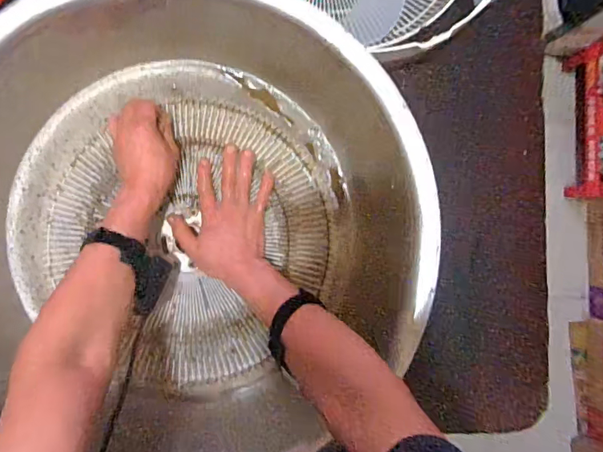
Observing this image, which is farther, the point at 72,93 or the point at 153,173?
the point at 72,93

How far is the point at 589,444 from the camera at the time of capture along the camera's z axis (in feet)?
4.710

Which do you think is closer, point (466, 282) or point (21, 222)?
point (21, 222)

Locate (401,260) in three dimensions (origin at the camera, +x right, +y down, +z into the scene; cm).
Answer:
(12.2, 4.2, 59.1)

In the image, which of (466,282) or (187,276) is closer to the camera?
(187,276)

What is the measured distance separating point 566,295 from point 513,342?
2.801 feet

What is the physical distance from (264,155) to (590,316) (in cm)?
125.1

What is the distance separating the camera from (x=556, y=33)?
52.25 inches

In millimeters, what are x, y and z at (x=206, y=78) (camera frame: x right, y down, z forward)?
(-141, -217, 652)

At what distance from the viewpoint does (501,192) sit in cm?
80.3

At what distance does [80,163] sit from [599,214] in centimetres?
139.7

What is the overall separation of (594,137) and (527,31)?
2.563 feet

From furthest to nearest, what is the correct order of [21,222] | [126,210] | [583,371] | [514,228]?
[583,371]
[514,228]
[21,222]
[126,210]

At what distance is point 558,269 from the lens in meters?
1.538

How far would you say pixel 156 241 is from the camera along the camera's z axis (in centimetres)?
62.1

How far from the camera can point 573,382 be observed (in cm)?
149.1

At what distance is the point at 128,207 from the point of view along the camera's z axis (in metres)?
0.535

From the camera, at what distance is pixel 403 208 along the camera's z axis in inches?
23.19

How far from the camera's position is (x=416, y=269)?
57.1 centimetres

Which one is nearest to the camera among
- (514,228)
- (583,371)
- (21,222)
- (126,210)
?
(126,210)

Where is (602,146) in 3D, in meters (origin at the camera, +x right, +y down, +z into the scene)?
(0.828, -0.225, 1.360)

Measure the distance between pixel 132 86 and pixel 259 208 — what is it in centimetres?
25.7

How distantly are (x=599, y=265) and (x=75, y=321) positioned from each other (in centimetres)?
146.1
